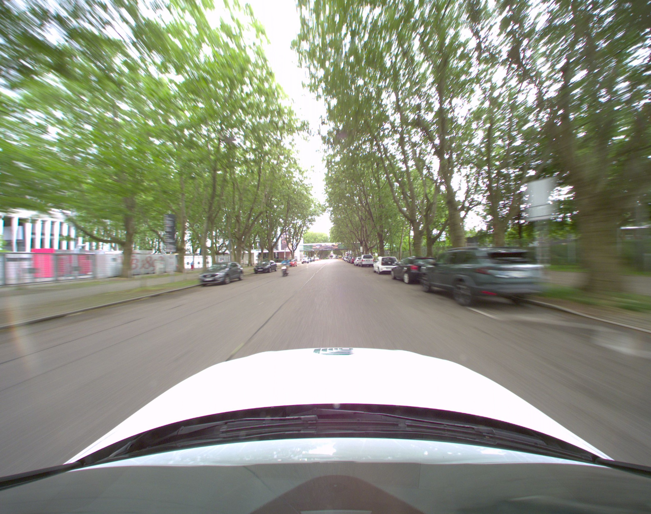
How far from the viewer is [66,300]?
1071 centimetres

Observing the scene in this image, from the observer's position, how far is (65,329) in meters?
6.32

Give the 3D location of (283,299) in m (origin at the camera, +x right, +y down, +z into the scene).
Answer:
(-1.66, 1.56, 8.75)

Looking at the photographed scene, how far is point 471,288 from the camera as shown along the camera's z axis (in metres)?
6.58

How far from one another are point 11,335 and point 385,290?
37.0 feet

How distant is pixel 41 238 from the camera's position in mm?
57404

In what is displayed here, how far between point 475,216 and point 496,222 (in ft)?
56.8

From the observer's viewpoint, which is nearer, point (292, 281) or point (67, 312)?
point (67, 312)

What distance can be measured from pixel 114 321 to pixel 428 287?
10.3 meters

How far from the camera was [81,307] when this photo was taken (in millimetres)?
9275

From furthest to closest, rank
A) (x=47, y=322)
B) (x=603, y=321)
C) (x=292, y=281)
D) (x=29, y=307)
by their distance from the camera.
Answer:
(x=292, y=281), (x=29, y=307), (x=47, y=322), (x=603, y=321)

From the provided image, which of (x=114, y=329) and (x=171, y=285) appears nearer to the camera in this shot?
(x=114, y=329)

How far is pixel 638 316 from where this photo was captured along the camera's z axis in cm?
518

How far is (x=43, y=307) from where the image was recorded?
9.35 metres

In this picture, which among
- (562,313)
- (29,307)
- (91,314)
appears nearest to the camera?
(562,313)

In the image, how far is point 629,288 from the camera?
7590mm

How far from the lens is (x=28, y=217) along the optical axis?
17.2m

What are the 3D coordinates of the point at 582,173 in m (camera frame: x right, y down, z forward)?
(6.59, -2.12, 6.35)

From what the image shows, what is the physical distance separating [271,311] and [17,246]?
59.5ft

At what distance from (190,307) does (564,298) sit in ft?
37.6

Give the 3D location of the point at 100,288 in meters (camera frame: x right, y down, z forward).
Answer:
(-14.29, 2.04, 15.15)

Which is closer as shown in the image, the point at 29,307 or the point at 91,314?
the point at 91,314

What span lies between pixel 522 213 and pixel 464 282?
28.8m
